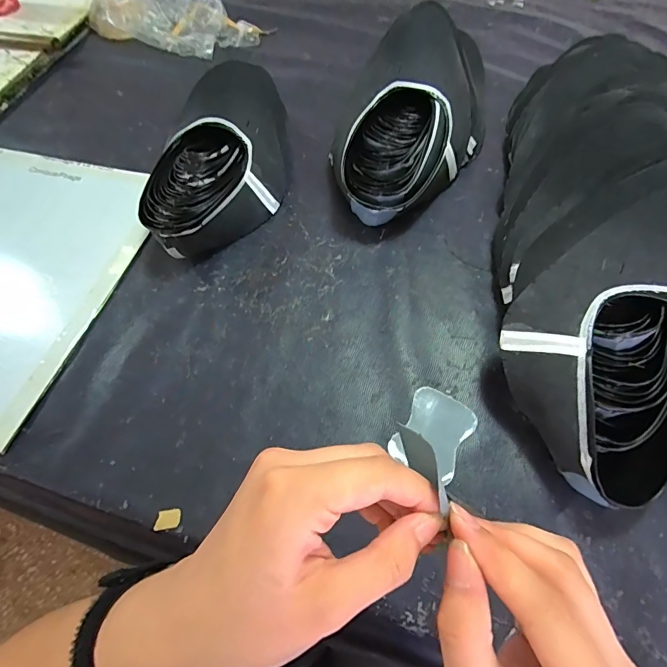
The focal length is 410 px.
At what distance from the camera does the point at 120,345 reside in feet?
1.401

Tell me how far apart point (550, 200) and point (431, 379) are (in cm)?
19.7

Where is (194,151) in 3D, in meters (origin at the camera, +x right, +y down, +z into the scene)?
(-0.153, -0.200, 0.448)

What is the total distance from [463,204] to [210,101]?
332 millimetres

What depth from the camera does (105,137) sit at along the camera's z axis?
602mm

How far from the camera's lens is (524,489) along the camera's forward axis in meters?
0.340

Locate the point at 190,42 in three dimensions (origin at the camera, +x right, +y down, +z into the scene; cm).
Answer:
(-23.7, -48.2, 67.3)

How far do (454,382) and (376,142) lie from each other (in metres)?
0.288

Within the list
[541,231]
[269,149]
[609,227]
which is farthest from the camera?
[269,149]

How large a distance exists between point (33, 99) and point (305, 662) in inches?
34.77

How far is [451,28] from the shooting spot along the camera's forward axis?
46.5 cm

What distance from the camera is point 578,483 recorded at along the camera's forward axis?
320 mm

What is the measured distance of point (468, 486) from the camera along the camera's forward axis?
34.4 centimetres

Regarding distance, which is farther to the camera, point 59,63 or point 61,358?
point 59,63

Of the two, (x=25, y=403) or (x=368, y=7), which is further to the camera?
(x=368, y=7)

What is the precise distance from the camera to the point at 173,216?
42.9cm

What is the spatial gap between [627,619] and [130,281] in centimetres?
55.2

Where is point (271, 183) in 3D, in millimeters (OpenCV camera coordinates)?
(-75, -182, 494)

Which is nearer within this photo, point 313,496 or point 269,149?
point 313,496

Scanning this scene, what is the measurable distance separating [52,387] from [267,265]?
9.81 inches

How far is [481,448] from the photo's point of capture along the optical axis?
35.7 centimetres

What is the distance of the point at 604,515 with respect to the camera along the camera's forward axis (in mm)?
328

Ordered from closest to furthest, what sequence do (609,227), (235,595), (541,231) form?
(235,595)
(609,227)
(541,231)
